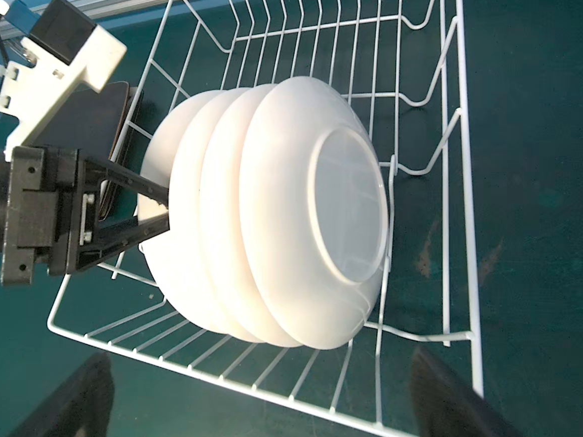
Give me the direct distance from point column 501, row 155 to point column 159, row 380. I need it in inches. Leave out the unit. 16.3
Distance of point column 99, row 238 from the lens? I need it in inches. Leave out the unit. 7.6
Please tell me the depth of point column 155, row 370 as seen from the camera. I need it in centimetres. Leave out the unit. 37.7
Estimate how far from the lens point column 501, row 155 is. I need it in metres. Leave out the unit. 0.351
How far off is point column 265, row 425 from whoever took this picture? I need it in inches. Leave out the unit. 13.2
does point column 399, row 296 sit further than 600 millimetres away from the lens No.
